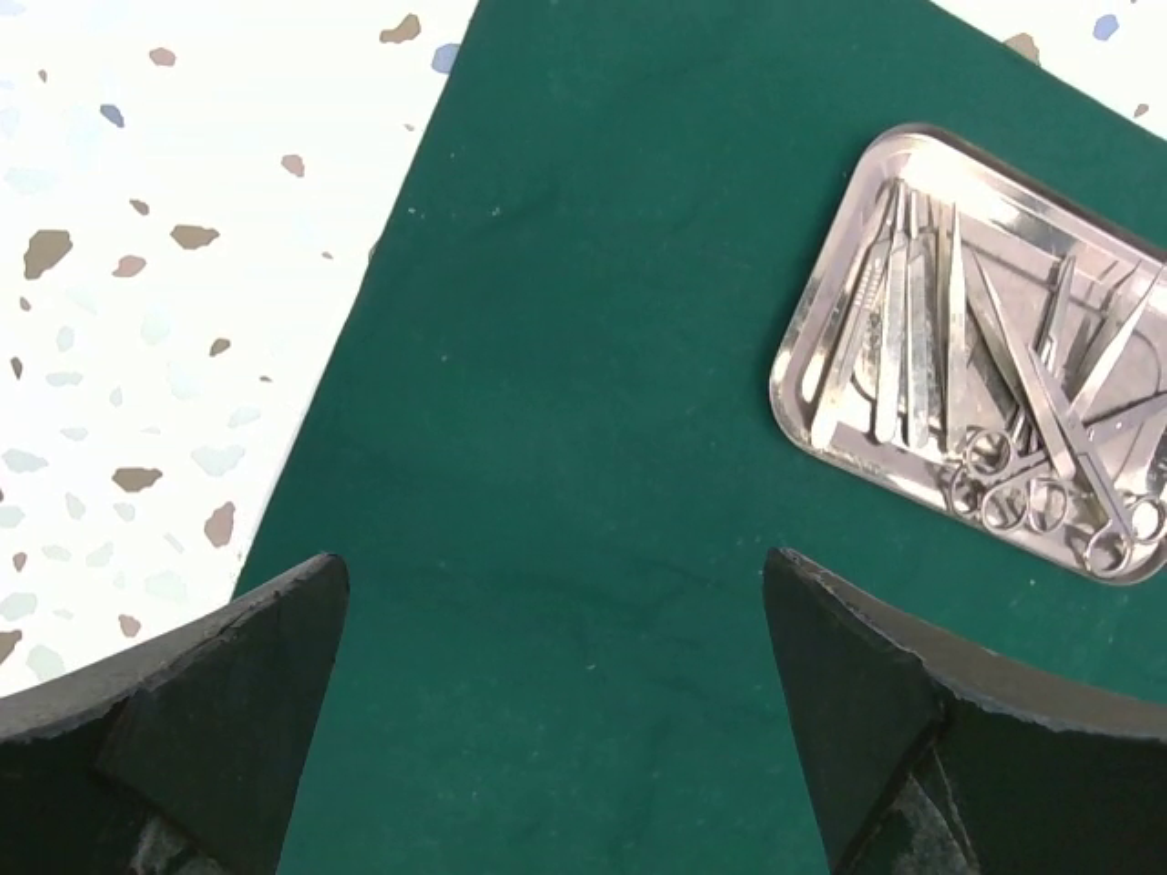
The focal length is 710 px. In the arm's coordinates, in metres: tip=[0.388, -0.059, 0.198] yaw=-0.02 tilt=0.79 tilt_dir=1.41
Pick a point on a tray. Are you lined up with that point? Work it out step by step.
Tray: at (1023, 237)
Going straight down, the gripper lands at: (518, 471)
Gap right in the picture ≈ 0.255 m
Gap up in the picture ≈ 0.115 m
Picture right, in the arm's axes = (cos(yaw), sin(yaw)) = (cos(-0.02), sin(-0.02)) = (1.000, -0.020)
Picture up, in the arm's axes = (-sin(yaw), cos(yaw)) = (0.020, 1.000)
Move = gap right × picture right + gap up × picture up = 0.255 × (1.000, -0.020) + 0.115 × (0.020, 1.000) = (0.257, 0.110) m
Goal = tip + move = (0.388, -0.059) + (0.257, 0.110) = (0.645, 0.051) m
Distance to move = √(0.257² + 0.110²) = 0.280 m
Lined up (within 0.02 m)? 0.280 ≥ 0.02, so no
